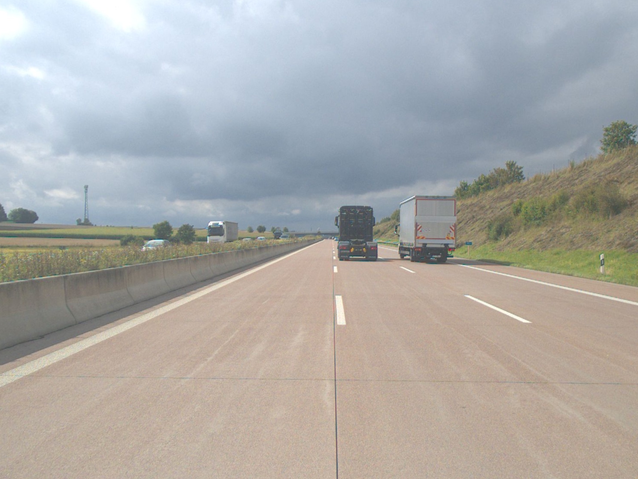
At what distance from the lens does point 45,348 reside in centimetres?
945

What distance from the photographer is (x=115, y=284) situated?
14.5m

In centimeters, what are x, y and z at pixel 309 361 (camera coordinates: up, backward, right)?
(-143, -858, -11)

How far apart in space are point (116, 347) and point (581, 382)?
599 cm

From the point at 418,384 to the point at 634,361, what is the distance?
3.30 m

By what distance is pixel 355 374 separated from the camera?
25.5ft

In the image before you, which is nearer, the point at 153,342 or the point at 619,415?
the point at 619,415

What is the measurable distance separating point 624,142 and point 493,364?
76757 millimetres

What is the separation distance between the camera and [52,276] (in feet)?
38.5

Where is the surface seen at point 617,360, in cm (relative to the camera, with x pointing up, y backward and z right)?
(-147, -876, 379)

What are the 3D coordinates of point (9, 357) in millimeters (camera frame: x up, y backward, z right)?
(-1404, -8776, -3868)

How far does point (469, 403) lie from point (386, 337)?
4.19 meters

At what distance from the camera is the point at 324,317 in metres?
13.2

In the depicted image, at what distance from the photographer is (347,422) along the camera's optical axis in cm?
576

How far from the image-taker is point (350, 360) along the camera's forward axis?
866 centimetres

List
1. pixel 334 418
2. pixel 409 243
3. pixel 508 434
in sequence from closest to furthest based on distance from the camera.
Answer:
pixel 508 434 < pixel 334 418 < pixel 409 243

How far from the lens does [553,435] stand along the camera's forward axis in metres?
5.53

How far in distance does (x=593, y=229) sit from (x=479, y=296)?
31198 millimetres

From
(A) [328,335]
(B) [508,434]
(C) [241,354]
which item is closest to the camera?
(B) [508,434]

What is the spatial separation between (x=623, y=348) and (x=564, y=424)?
4642 mm

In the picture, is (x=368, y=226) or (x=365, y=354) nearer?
(x=365, y=354)

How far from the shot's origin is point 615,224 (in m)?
42.6

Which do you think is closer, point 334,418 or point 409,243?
point 334,418
